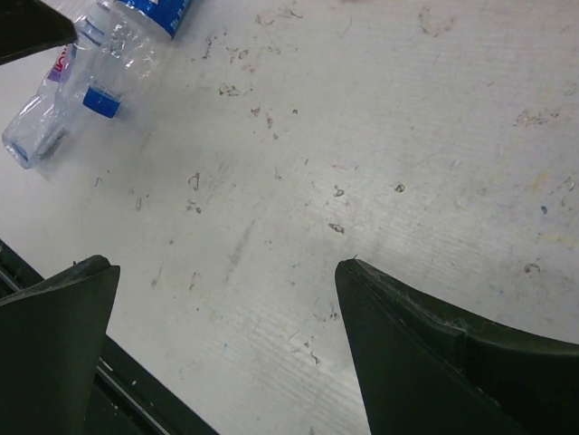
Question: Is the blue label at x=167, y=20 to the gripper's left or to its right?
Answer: left

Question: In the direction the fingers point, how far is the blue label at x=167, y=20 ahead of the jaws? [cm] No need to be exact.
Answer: about 27 centimetres

